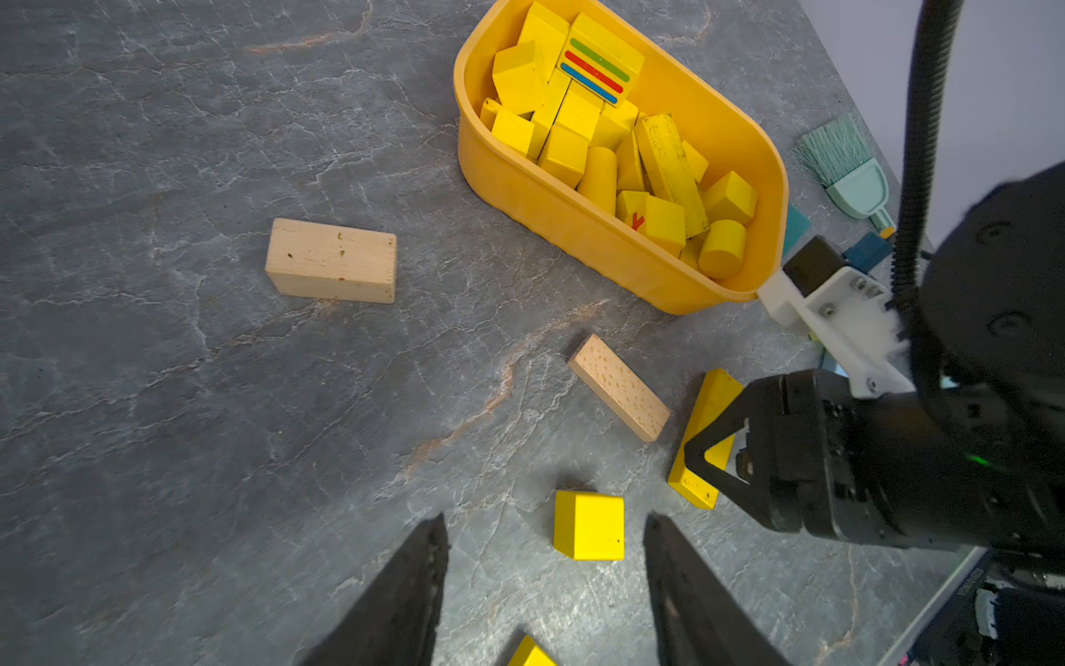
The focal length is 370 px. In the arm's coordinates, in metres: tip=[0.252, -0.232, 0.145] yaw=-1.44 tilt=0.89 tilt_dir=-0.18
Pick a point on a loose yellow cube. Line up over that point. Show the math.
Loose yellow cube: at (588, 526)
Spot straight below the gripper: (454, 507)
Gap right in the picture ≈ 0.066 m
Gap up in the picture ≈ -0.009 m
Picture right, in the arm's axes = (cos(yaw), sin(yaw)) = (cos(-1.44), sin(-1.44)) = (0.130, -0.991)
Picture up, in the arm's axes = (-sin(yaw), cos(yaw)) = (0.991, 0.130)
Move = gap right · picture right + gap up · picture up = 0.066 · (0.130, -0.991) + (-0.009) · (0.991, 0.130) = (0.000, -0.067) m
Target = tip + move = (0.252, -0.232) + (0.000, -0.067) = (0.252, -0.299) m
Distance to move = √(0.000² + (-0.067)²) = 0.067 m
Lined up to begin with (within 0.02 m)? 0.067 ≥ 0.02, so no
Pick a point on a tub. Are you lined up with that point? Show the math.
Tub: at (577, 232)
Spot straight below the gripper: (454, 507)
Gap right in the picture ≈ 0.060 m
Gap up in the picture ≈ 0.154 m
Picture right, in the arm's axes = (cos(yaw), sin(yaw)) = (cos(-1.44), sin(-1.44)) = (0.130, -0.991)
Picture up, in the arm's axes = (-sin(yaw), cos(yaw)) = (0.991, 0.130)
Move = gap right · picture right + gap up · picture up = 0.060 · (0.130, -0.991) + 0.154 · (0.991, 0.130) = (0.160, -0.039) m
Target = tip + move = (0.252, -0.232) + (0.160, -0.039) = (0.412, -0.271) m
Distance to move = √(0.160² + (-0.039)²) = 0.165 m
Lined up (within 0.02 m)? 0.165 ≥ 0.02, so no
